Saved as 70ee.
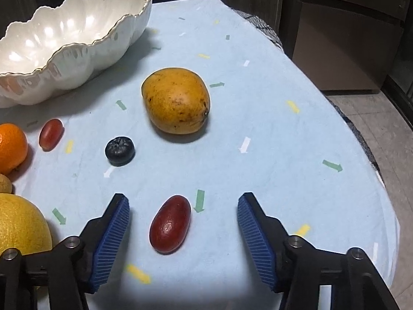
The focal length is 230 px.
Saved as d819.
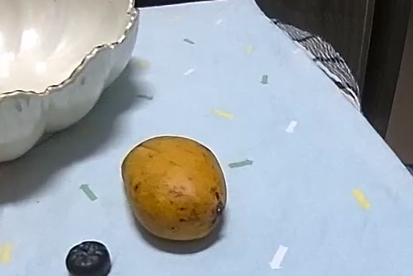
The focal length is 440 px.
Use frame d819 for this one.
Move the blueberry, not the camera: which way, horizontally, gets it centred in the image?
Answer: right
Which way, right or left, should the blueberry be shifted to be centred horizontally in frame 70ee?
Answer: right
